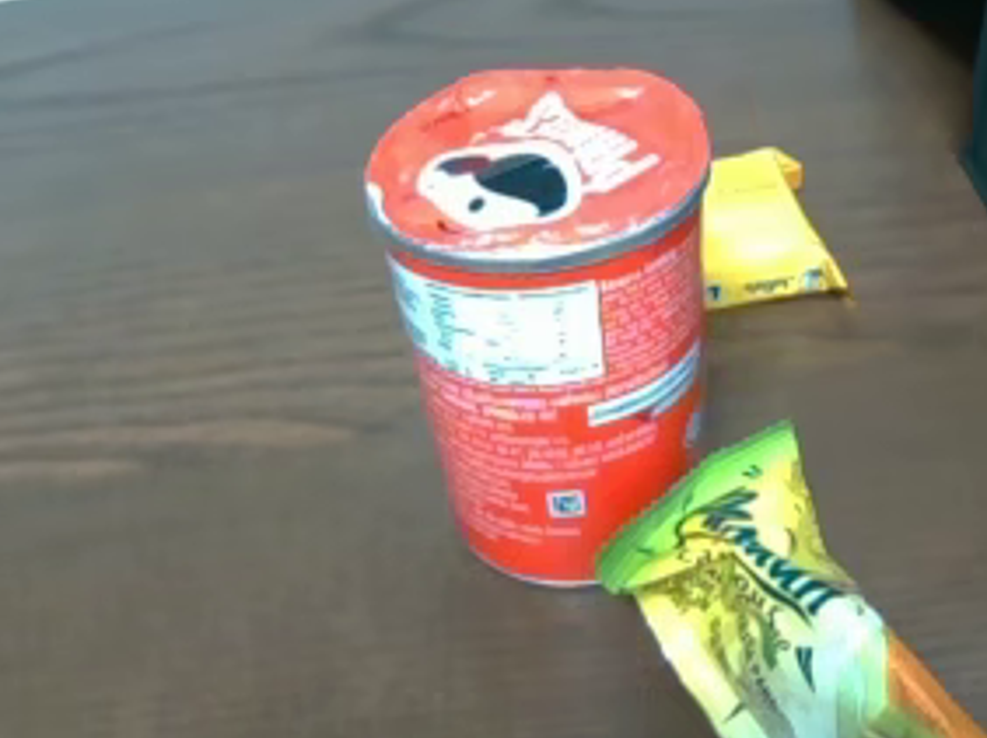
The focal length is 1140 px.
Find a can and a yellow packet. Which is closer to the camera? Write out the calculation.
Can: at (537, 169), depth: about 22.4 cm
Yellow packet: at (771, 264), depth: about 33.6 cm
Comparison: 22.4 < 33.6
Closer to the camera: can
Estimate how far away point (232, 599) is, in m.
0.288
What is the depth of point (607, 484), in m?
0.250
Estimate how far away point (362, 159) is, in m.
0.429
